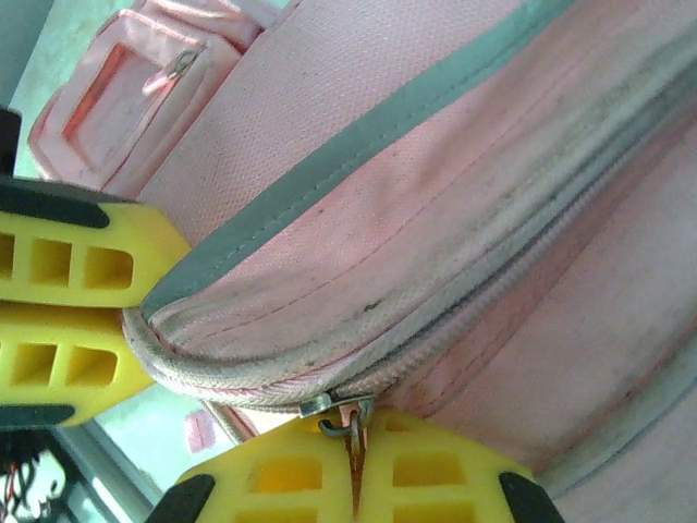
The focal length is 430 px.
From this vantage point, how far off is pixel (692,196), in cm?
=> 8.7
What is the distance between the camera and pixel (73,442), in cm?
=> 35.6
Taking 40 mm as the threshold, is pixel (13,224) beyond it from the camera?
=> yes
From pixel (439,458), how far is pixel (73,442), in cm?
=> 39.4
